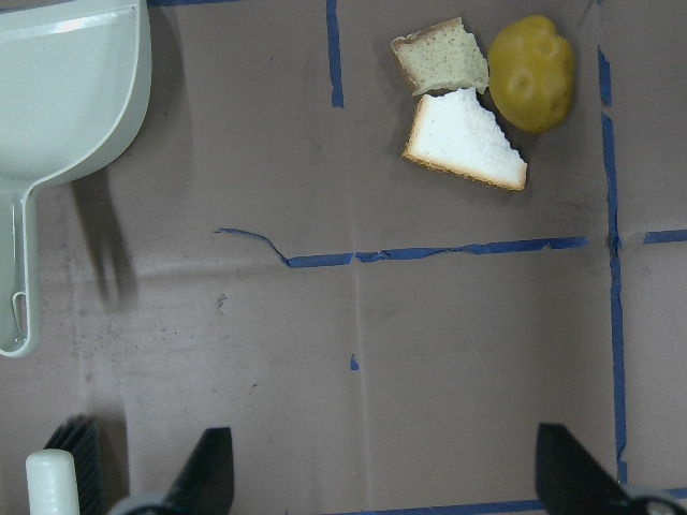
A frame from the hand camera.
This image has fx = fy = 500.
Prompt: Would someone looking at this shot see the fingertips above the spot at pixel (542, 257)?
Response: No.

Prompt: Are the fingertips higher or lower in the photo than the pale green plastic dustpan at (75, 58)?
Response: Lower.

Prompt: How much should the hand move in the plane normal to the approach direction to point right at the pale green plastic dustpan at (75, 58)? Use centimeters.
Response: Left by 24.9 centimeters; up by 20.1 centimeters.

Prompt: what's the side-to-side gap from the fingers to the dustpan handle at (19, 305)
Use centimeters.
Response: Left by 26.0 centimeters.

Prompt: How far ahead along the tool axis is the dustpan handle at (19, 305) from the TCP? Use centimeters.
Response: 21.8 centimeters.

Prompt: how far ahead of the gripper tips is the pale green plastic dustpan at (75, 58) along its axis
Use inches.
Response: 11.8 inches.

